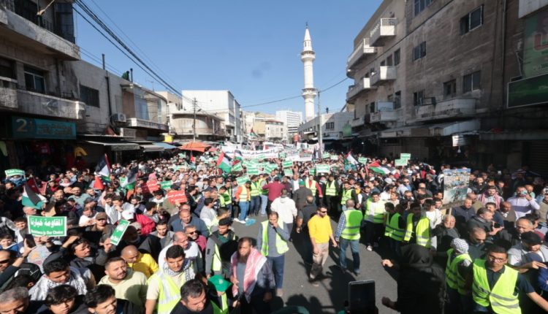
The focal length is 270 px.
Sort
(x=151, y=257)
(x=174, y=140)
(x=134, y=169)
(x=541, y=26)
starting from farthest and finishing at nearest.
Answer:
(x=174, y=140)
(x=541, y=26)
(x=134, y=169)
(x=151, y=257)

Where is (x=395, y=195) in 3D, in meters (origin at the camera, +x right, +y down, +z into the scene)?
(3.13, 0.99, 6.91)

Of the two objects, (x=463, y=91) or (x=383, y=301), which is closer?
(x=383, y=301)

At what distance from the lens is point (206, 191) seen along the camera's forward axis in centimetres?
823

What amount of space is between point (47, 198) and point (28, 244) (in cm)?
470

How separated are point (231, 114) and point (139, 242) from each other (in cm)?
6483

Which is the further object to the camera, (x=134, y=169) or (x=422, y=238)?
(x=134, y=169)

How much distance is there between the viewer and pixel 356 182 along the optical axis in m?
9.37

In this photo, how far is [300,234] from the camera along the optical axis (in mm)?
7703

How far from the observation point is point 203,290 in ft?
8.84

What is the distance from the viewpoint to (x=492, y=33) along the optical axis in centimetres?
1327

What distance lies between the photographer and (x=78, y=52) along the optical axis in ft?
51.2

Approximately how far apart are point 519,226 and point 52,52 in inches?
769

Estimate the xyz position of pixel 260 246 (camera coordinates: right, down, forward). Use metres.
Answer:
(-0.23, 1.55, 4.65)

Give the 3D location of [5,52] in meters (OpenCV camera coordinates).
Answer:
(-11.83, -4.62, 11.83)

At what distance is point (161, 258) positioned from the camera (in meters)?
3.57

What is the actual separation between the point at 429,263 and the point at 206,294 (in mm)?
2803

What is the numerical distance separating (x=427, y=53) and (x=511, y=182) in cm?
1271

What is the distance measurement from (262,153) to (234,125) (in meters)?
57.9

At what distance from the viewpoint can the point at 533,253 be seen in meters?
3.54

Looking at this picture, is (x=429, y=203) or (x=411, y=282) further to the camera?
(x=429, y=203)

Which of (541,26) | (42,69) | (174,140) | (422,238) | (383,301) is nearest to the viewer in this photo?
(383,301)

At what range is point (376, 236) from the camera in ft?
22.5
